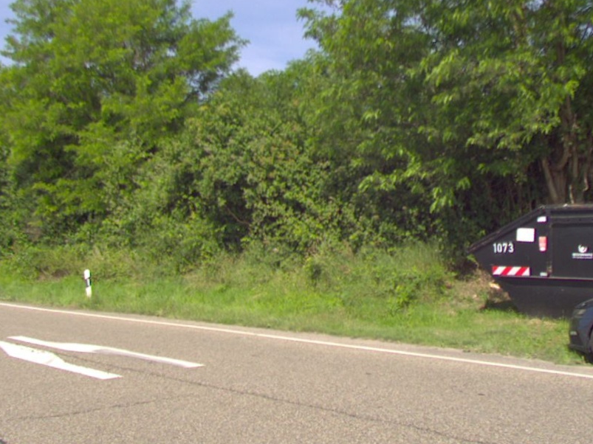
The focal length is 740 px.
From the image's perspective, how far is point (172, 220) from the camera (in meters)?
23.8

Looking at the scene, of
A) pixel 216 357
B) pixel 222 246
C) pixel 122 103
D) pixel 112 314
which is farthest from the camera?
pixel 122 103

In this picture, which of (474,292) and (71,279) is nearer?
(474,292)

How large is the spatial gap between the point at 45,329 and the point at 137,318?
8.37 feet

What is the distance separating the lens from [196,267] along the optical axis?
2218 centimetres

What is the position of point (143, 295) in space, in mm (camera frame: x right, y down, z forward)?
(-4213, 1968, 20093)

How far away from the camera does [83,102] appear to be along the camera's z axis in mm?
30015

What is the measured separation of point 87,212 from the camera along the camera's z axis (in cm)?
2943

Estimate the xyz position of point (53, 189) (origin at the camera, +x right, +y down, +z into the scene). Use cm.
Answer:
(-965, -126, 2908)

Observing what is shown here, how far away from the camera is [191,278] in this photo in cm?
2203

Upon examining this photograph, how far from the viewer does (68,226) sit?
29318 mm

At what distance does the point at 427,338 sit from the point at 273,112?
11130mm

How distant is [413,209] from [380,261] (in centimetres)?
193

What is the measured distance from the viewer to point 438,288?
15.6 meters

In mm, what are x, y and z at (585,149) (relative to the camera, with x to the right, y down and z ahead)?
(6135, -1500, 15905)

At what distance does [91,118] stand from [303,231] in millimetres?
13239

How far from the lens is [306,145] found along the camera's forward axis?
20.7 metres

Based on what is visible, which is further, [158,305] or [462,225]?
[158,305]

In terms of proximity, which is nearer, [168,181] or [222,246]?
[222,246]

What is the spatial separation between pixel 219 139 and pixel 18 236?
51.1ft

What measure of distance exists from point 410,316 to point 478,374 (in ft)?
18.1

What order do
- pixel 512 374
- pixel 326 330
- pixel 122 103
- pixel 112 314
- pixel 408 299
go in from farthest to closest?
1. pixel 122 103
2. pixel 112 314
3. pixel 408 299
4. pixel 326 330
5. pixel 512 374

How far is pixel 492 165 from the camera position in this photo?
1599 cm
